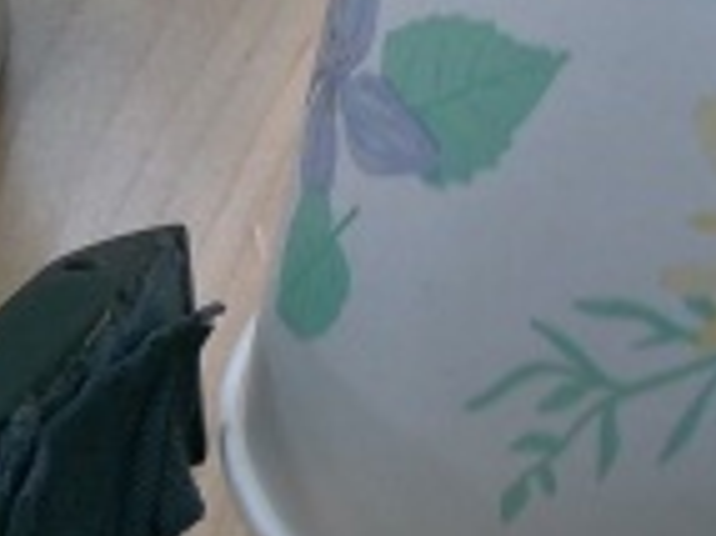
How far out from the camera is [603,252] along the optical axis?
0.231 feet

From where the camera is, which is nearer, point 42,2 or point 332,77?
point 332,77

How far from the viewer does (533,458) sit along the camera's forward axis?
78 mm

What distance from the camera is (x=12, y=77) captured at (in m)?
0.203

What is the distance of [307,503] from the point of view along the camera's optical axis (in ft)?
0.301

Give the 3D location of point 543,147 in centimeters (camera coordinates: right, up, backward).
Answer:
(1.2, 0.8, -7.0)

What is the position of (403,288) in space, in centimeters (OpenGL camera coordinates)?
(0.3, -0.1, -7.9)

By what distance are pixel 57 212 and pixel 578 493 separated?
135 millimetres

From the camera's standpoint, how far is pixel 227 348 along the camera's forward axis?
18.7 cm

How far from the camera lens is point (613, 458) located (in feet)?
0.250

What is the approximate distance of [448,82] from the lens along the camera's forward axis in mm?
72

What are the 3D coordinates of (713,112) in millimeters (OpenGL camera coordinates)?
(22, 10, -65)

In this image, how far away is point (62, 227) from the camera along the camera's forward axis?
19.1 cm

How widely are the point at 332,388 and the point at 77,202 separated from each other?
0.119 meters

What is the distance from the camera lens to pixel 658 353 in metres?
0.072

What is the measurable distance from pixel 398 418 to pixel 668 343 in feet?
0.072

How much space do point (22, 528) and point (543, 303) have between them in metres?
0.036

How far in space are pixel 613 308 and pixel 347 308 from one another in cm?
2.1

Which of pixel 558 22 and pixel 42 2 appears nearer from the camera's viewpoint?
pixel 558 22

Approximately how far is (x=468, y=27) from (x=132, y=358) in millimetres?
35
